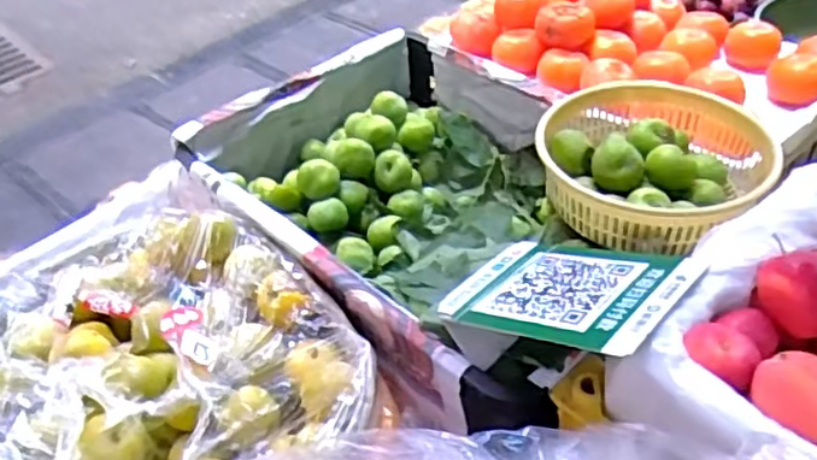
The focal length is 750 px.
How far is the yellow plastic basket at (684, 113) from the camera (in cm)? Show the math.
Endpoints: (536, 152), (782, 152)
Physical size ≈ 21.8 cm
Size in the image = 782 - 536 = 246 px
Distance from the camera = focal length × physical size / size in the image = 750 × 21.8 / 246 = 66.5 cm
